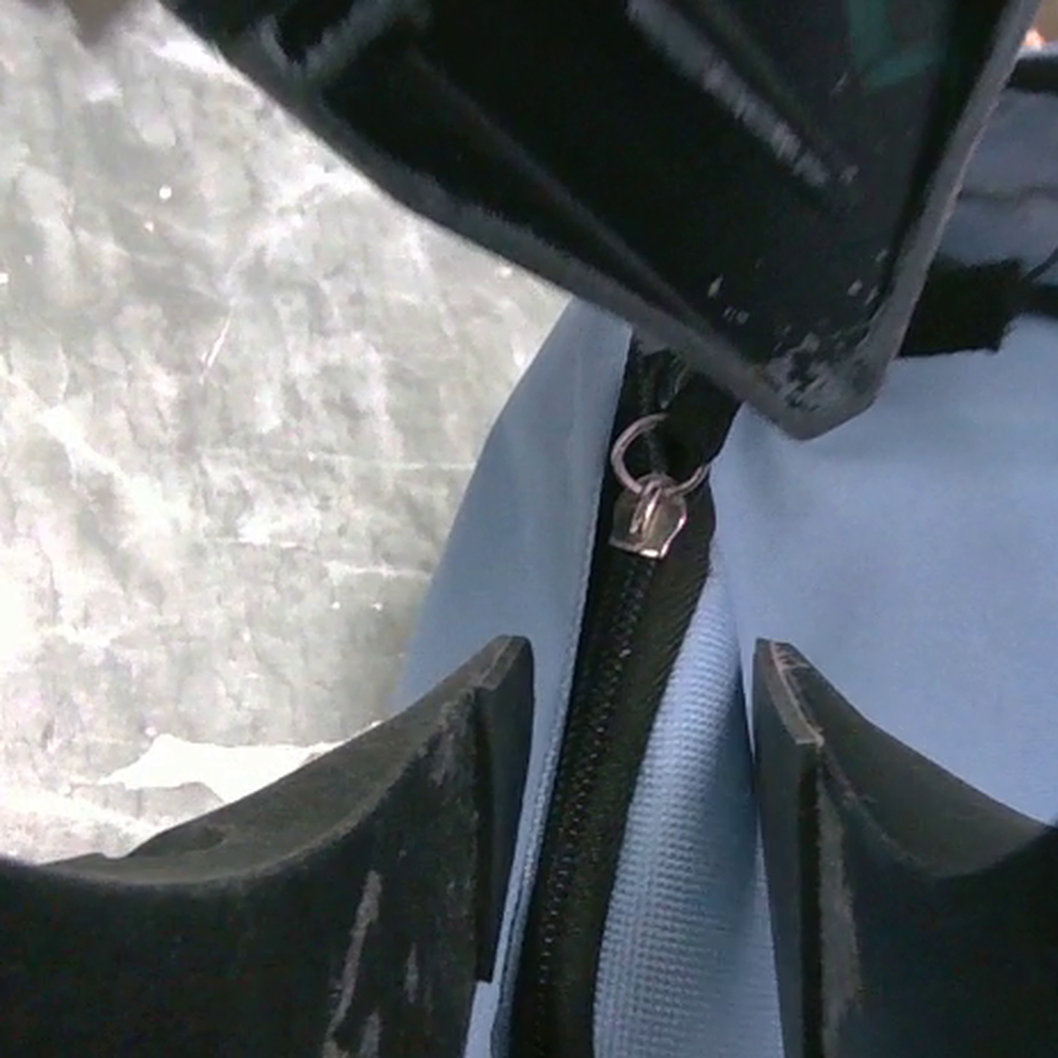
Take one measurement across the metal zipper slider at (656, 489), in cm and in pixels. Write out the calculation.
True span ≈ 1.1 cm
Edges: (612, 469), (687, 503)
Apparent span = √((687 - 612)² + (503 - 469)²) = 82 px
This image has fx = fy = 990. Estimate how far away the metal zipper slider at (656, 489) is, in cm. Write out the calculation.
Distance = focal length × true span / apparent span = 990 × 1.1 / 82 = 13.3 cm
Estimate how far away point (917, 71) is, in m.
0.087
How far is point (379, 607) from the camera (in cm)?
23.8
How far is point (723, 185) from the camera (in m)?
0.092
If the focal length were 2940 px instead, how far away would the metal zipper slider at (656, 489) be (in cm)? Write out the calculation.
Distance = focal length × true span / apparent span = 2940 × 1.1 / 82 = 39.4 cm
